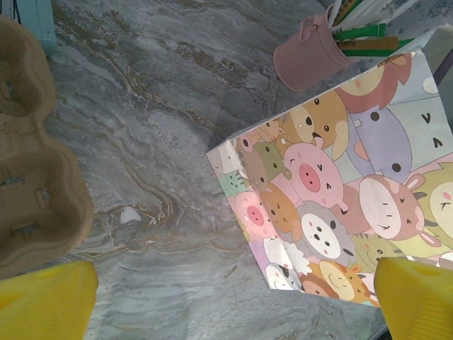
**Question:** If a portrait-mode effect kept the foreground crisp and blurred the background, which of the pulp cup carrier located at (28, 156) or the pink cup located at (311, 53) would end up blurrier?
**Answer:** The pink cup.

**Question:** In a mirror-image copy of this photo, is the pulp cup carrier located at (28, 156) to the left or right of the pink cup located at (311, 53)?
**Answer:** Right.

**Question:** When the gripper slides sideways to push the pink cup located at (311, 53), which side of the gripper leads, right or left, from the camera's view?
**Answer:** Right.

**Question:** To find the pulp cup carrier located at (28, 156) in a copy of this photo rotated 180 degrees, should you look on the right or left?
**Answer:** Right.

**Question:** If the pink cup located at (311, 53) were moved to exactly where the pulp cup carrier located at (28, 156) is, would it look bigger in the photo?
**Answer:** Yes.

